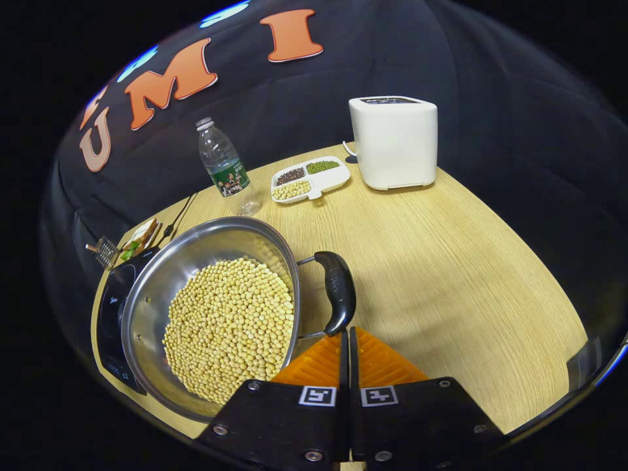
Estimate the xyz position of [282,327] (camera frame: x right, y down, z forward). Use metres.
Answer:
(-0.033, 0.101, 0.186)

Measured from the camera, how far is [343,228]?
0.28 m

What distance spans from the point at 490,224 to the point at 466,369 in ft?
0.69

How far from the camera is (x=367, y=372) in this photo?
8.0 centimetres

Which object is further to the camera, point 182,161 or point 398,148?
point 182,161

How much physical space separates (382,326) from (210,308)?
0.20 m

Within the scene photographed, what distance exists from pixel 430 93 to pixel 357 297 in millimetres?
709

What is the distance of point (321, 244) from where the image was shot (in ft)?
0.88

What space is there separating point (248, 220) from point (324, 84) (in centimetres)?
54.4

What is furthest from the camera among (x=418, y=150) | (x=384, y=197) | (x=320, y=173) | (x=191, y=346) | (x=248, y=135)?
(x=248, y=135)

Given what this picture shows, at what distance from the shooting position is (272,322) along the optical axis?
193mm

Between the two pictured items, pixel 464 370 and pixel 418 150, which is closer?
pixel 464 370

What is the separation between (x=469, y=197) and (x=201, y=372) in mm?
451

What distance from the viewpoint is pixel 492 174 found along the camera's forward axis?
49.4 cm

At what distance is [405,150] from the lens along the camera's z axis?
249mm

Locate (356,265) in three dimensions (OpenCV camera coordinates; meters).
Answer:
(0.047, 0.037, 0.225)

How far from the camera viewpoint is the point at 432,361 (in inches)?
4.80

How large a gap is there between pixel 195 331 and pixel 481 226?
39.7 centimetres

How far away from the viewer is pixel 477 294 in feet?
0.49

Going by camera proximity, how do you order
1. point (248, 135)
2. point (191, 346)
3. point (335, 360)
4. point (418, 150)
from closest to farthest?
point (335, 360) → point (191, 346) → point (418, 150) → point (248, 135)

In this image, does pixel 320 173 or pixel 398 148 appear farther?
pixel 320 173

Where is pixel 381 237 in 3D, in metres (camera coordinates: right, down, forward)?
(0.082, 0.003, 0.245)

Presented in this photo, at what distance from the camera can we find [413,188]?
0.30m
